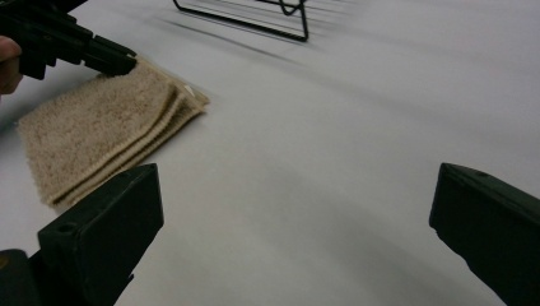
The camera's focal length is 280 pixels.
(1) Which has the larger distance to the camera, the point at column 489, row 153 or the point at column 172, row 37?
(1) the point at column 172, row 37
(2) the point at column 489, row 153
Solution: 1
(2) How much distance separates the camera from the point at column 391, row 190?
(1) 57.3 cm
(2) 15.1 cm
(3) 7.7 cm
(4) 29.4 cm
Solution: 2
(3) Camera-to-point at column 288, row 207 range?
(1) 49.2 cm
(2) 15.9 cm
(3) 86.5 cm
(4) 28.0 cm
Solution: 2
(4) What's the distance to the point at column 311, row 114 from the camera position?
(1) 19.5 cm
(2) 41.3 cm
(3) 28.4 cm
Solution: 1
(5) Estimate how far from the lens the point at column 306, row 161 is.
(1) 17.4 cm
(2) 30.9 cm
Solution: 1
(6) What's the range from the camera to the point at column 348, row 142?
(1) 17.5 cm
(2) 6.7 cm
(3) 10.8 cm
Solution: 1
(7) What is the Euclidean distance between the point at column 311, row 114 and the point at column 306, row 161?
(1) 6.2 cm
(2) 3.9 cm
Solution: 2
